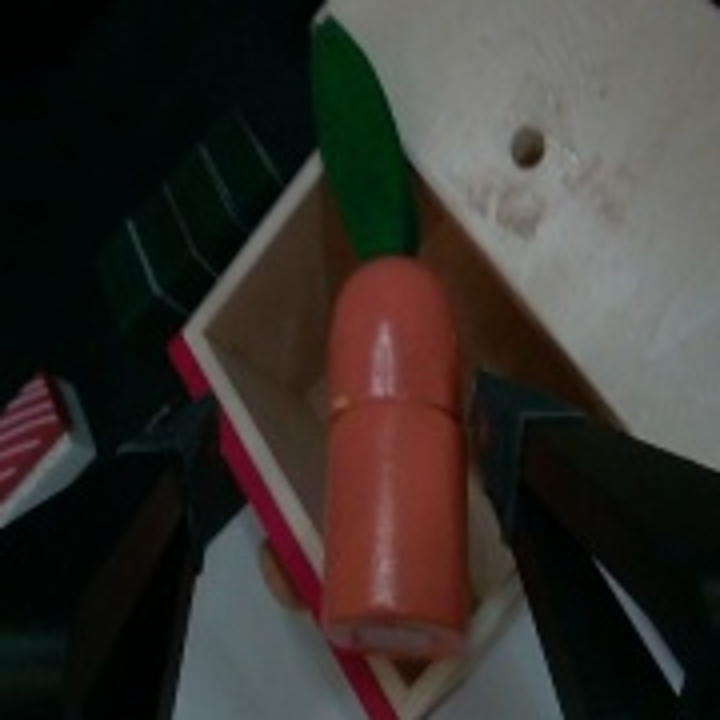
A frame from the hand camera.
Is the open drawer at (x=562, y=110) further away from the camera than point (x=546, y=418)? yes
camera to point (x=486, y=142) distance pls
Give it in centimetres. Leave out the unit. 16.7
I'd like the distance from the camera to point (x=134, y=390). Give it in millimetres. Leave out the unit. 312
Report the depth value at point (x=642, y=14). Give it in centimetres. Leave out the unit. 16.0
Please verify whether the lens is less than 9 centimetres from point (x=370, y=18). no
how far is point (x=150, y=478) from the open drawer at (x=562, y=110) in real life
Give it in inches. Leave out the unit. 4.8
